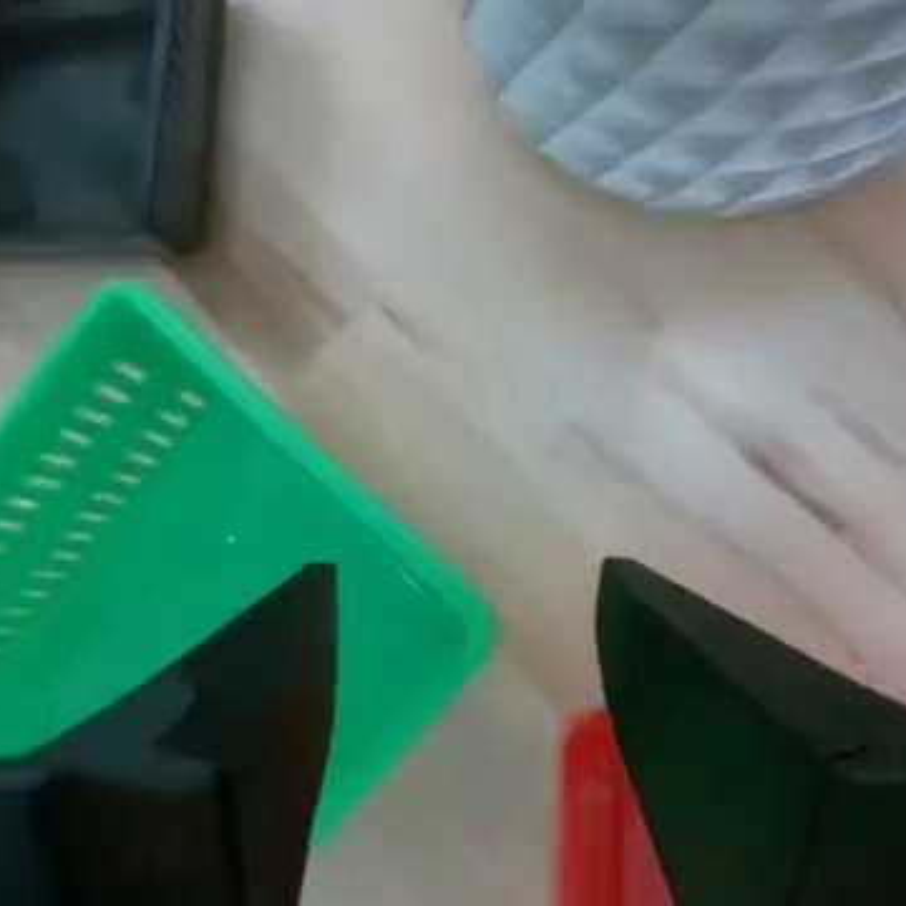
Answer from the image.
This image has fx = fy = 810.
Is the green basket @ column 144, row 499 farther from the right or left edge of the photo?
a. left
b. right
b.
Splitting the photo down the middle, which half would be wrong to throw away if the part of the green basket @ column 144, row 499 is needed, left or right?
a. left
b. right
a.
